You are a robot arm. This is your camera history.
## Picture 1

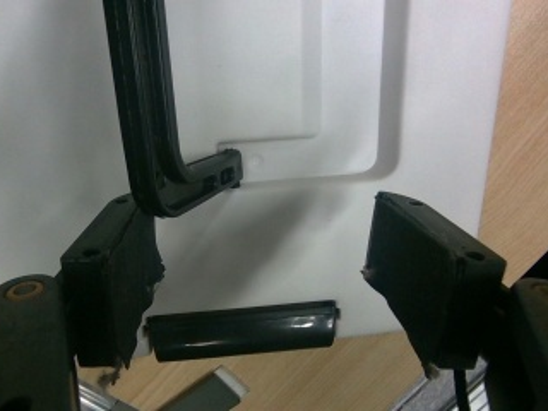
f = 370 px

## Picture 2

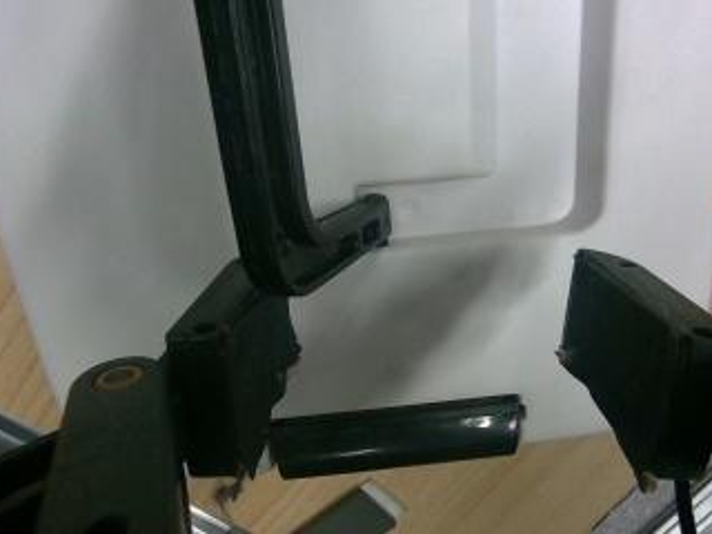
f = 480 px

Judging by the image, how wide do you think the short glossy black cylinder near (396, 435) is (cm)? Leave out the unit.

1.7

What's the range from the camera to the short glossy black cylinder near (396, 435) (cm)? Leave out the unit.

13.3

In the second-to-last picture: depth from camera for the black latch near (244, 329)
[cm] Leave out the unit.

13.7

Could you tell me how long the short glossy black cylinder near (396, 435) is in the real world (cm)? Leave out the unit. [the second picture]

6.9

